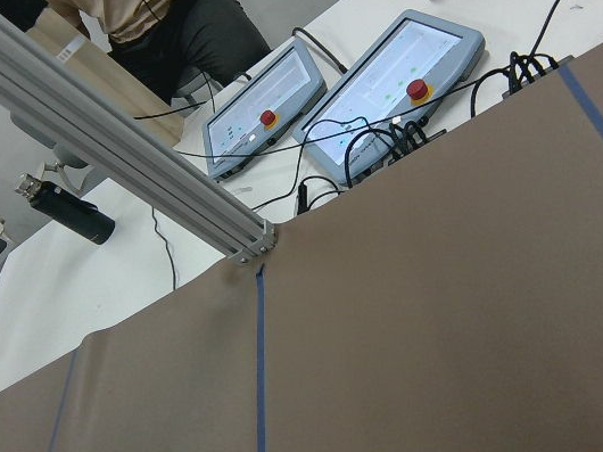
Between the spot at <514, 60> and the spot at <444, 50>, how far is it?
[A] 12.5cm
[B] 19.5cm
B
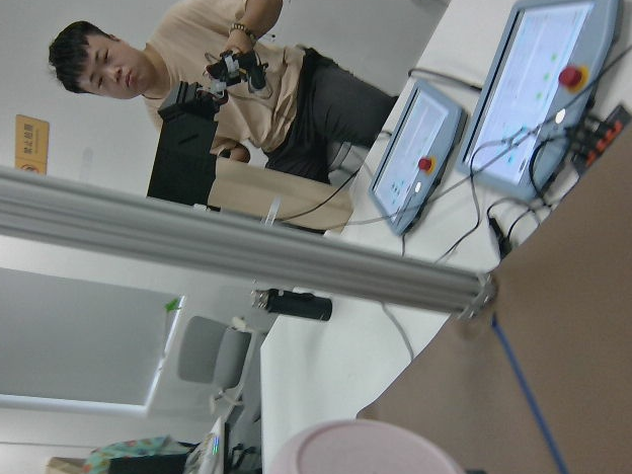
Between the spot at <348, 140> and the spot at <445, 212>, how far is it?
[A] 63.1cm
[B] 178.6cm
[C] 89.3cm
[D] 126.2cm
A
